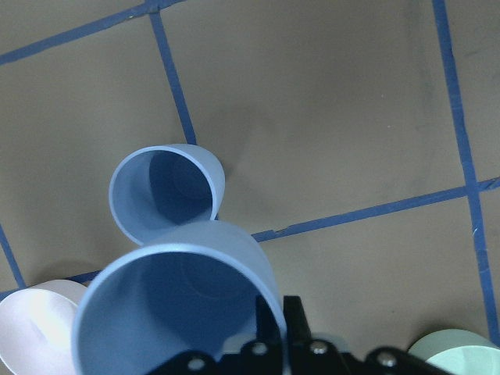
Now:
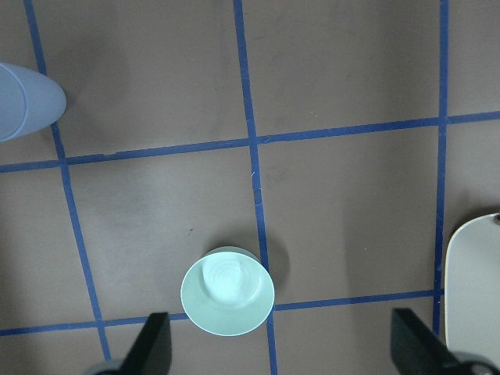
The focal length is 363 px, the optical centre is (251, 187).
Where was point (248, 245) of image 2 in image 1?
[472, 325]
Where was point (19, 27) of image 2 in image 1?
[160, 94]
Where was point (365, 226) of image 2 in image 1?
out of view
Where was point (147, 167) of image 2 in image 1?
[329, 240]
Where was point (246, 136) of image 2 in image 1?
[462, 184]
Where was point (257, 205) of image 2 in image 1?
[482, 271]
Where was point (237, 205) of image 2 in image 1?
[454, 275]
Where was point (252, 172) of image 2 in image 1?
[474, 229]
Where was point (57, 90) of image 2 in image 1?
[216, 163]
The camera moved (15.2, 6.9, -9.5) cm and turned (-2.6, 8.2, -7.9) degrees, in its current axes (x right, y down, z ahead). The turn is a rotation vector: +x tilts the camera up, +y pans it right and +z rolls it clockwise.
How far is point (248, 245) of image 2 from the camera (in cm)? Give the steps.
Same point in image 1: (472, 325)
Lens distortion: small
Without the rotation = (472, 325) rotated by (2.6, -8.2, 7.9) degrees = (386, 321)
Disparity in x = 386 - 248 = 138 px
Pixels from centre = 386 - 251 = 135 px
Depth = (focal length * move right - pixels from centre * move ahead) / disparity = (363 * 15.2 - 135 * (-9.5)) / 138 = (5517.6 - (-1282.5)) / 138 = 6800.1 / 138 = 49.3 cm
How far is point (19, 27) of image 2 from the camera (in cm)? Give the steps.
Same point in image 1: (160, 94)
Lens distortion: small
Without the rotation = (160, 94) rotated by (2.6, -8.2, 7.9) degrees = (117, 55)
Disparity in x = 117 - 19 = 98 px
Pixels from centre = 117 - 251 = -134 px
Depth = (focal length * move right - pixels from centre * move ahead) / disparity = (363 * 15.2 - (-134) * (-9.5)) / 98 = (5517.6 - 1273) / 98 = 4244.6 / 98 = 43.3 cm
